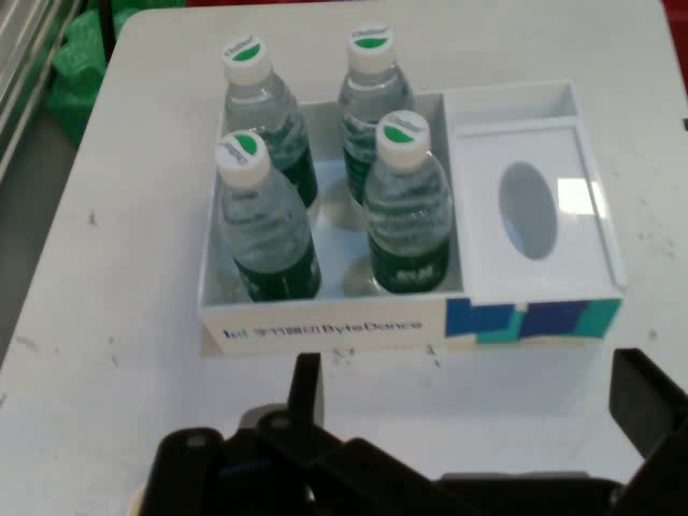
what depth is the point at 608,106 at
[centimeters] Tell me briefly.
Approximately 61.5 cm.
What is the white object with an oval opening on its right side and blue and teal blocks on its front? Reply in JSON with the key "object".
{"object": "box"}
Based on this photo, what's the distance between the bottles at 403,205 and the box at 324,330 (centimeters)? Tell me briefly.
~13.1 cm
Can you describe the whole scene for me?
A white table with some scuffs and marks holds a white box printed with the ByteDance name. Four water bottles stand in the open left part of the box, while the right part has a panel with an oval opening. Black gripper parts reach in from the bottom of the view, and something bright green is visible beyond the table at the upper left.
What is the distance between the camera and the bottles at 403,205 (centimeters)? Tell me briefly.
Estimated at 41.1 cm.
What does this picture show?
Four clear water bottles with white caps and green labels stand in a white ByteDance box on a white table, with black gripper parts in the foreground.
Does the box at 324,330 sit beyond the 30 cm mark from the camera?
yes
